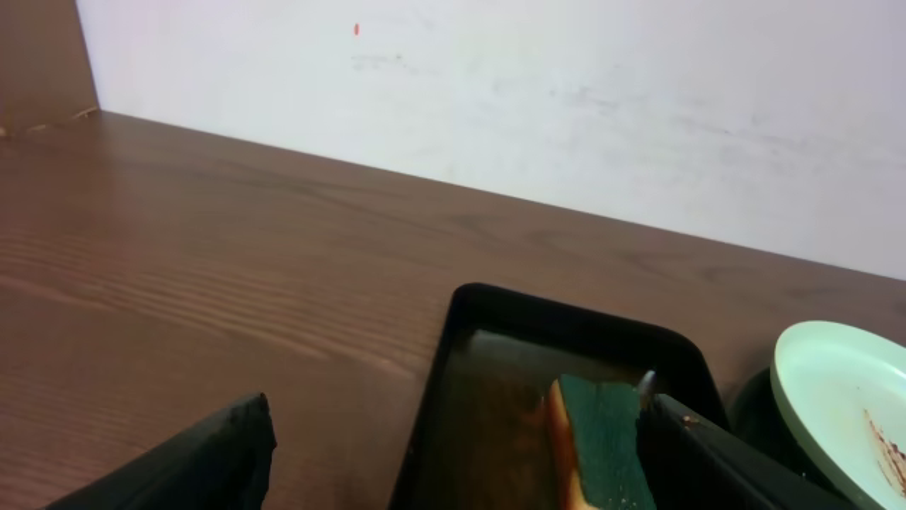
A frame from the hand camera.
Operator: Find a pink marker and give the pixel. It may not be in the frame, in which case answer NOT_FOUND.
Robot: NOT_FOUND
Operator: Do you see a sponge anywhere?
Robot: Yes
